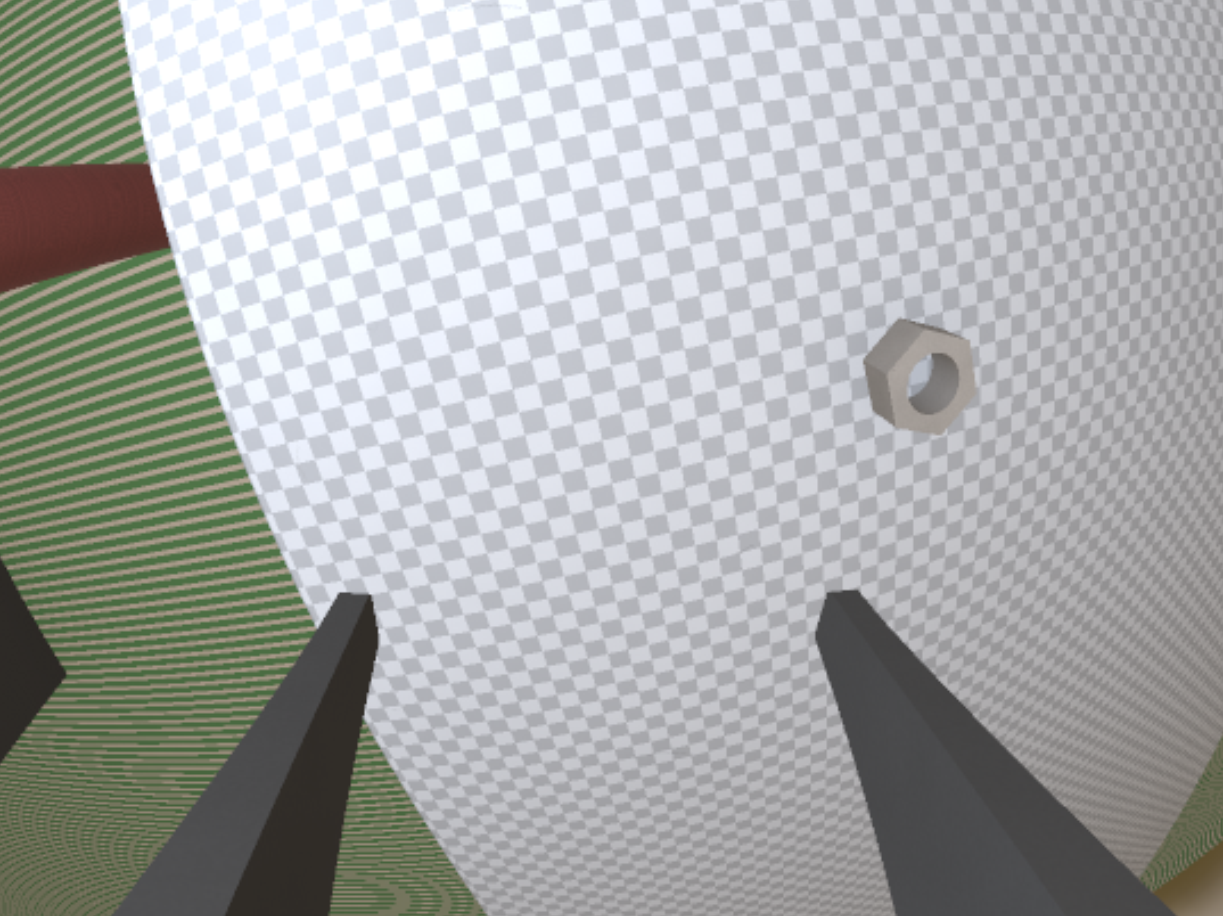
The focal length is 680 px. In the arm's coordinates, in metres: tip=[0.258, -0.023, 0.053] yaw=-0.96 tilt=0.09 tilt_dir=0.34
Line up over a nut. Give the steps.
Nut: at (939, 386)
Where the gripper would land: (565, 382)
Error right in the picture: about 0.148 m
Error up in the picture: about 0.002 m
Picture right, in the arm's axes = (cos(yaw), sin(yaw)) = (cos(-0.96), sin(-0.96)) = (0.574, -0.819)
Picture up, in the arm's axes = (-sin(yaw), cos(yaw)) = (0.819, 0.574)
Move = error right * picture right + error up * picture up = 0.148 * (0.574, -0.819) + 0.002 * (0.819, 0.574) = (0.087, -0.120) m
New position = tip + move = (0.258, -0.023) + (0.087, -0.120) = (0.345, -0.143) m
Length of the move = sqrt(0.087^2 + (-0.120)^2) = 0.148 m
Lined up to begin with (within 0.02 m)? 0.148 >= 0.02, so no
